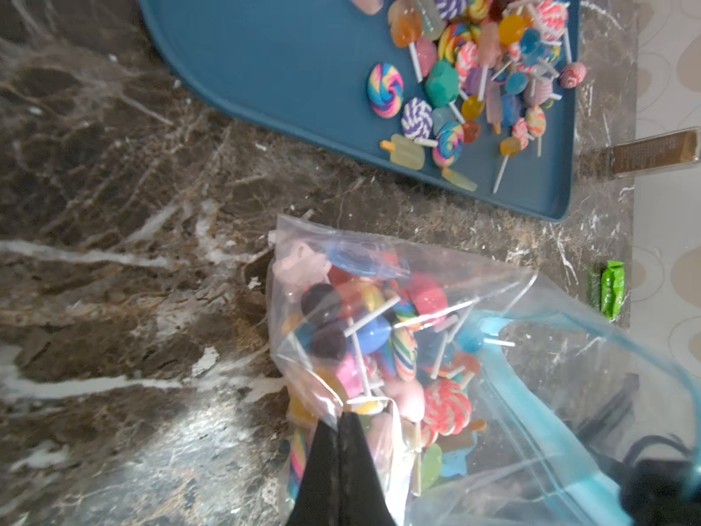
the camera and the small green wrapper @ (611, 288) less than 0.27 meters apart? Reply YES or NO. NO
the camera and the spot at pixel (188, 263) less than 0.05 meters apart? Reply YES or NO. NO
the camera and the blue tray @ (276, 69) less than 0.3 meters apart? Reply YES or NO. YES
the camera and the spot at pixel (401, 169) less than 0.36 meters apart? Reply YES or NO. YES
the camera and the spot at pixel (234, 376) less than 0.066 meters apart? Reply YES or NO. NO
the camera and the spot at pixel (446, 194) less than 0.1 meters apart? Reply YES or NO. NO
